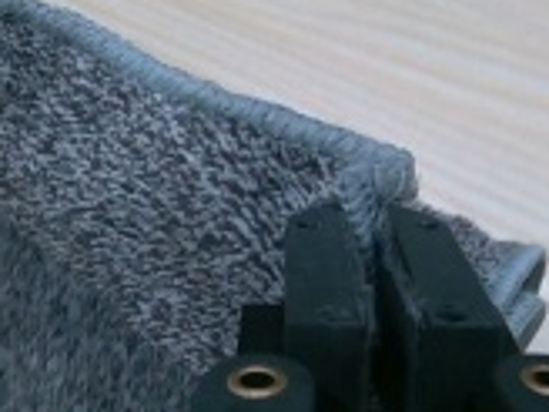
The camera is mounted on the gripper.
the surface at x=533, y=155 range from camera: 21.8 cm
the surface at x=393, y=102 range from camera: 23.8 cm
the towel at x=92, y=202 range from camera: 12.0 cm
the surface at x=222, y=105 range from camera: 10.2 cm
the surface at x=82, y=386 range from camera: 17.0 cm
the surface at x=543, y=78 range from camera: 24.0 cm
